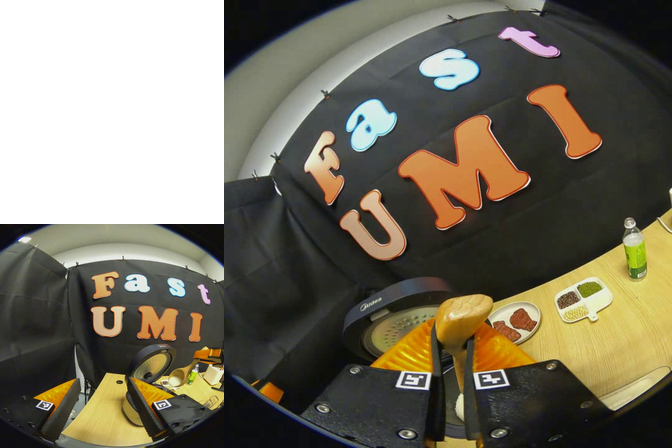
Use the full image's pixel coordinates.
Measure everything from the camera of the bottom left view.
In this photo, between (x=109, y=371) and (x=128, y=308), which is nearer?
(x=128, y=308)

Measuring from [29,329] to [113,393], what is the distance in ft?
2.429

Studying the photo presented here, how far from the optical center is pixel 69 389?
0.103 m

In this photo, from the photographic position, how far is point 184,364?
74.9 cm

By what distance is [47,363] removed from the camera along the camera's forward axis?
1.941 ft

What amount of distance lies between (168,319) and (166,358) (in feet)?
1.676

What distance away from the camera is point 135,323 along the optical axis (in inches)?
32.89

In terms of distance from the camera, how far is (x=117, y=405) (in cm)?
44.5

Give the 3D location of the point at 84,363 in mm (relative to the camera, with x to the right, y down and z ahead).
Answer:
(-304, 364, 1069)

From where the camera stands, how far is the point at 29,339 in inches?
17.79

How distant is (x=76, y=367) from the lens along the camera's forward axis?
3.576 ft

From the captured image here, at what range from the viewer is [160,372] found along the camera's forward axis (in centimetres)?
43.5

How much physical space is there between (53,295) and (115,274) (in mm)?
639

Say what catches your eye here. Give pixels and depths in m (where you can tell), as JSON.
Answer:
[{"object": "rice cooker", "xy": [131, 410], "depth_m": 0.291}, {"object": "wire rack", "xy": [209, 402]}, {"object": "wooden table", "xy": [102, 413]}, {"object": "wooden spoon", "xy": [179, 374]}]

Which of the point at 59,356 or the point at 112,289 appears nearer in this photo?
the point at 59,356

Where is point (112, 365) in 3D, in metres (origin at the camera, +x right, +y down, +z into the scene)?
(0.006, 0.335, 0.960)

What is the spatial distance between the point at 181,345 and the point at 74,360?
110.6cm
